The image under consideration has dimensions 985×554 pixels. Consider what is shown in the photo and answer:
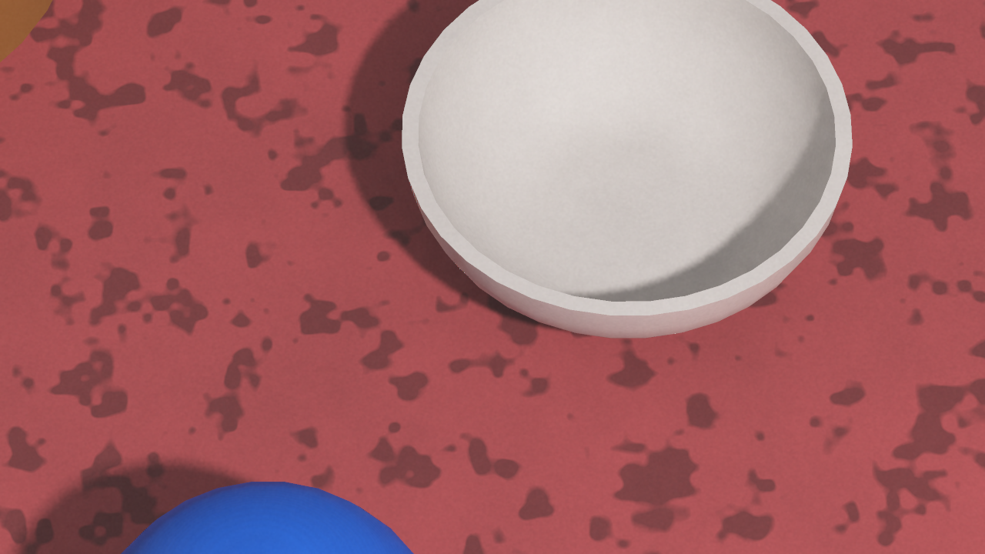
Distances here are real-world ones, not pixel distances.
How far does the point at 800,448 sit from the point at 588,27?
3.69 inches

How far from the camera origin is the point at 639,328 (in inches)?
28.96

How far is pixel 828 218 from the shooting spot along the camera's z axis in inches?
29.25

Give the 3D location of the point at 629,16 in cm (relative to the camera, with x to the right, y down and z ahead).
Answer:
(2.6, -4.9, 78.3)

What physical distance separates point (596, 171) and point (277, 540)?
13.9 cm

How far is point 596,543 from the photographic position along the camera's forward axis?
737mm

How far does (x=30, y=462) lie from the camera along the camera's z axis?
74.8 cm

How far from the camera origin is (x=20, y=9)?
79.7 cm

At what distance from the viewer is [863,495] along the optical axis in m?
0.742

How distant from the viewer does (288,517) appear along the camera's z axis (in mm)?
672

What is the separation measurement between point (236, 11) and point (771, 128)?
0.110 m

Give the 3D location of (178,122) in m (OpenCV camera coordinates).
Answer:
(-0.060, -0.030, 0.792)

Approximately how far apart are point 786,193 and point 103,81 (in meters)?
0.135

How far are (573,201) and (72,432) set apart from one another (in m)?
0.103

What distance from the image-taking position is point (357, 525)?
0.677 meters

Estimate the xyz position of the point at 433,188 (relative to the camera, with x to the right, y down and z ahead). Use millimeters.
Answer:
(-11, -16, 758)

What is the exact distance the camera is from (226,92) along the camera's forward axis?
31.36 inches
